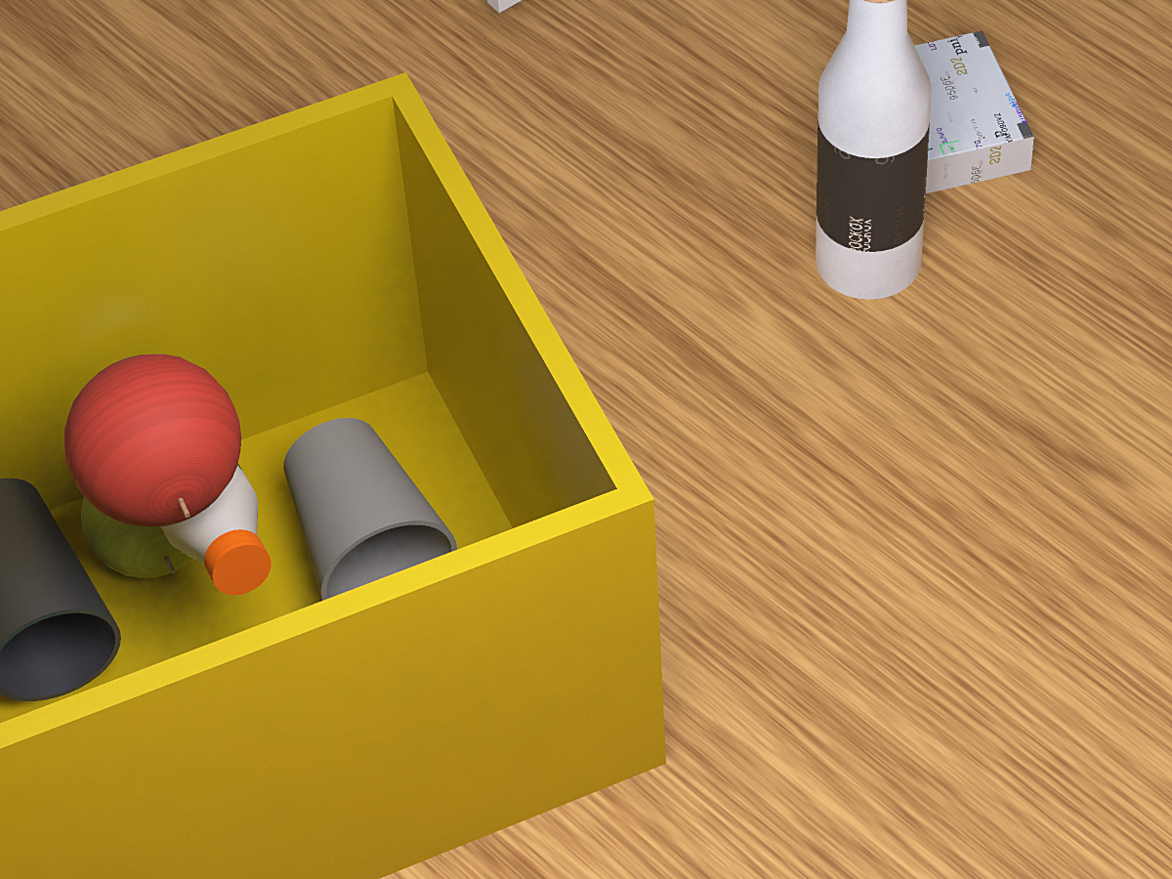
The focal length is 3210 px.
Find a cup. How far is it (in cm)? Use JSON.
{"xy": [358, 508], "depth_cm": 163.1}
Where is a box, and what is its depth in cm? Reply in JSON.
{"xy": [971, 115], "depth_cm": 184.5}
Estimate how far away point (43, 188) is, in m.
1.88
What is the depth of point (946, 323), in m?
1.79
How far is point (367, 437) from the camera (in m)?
1.68
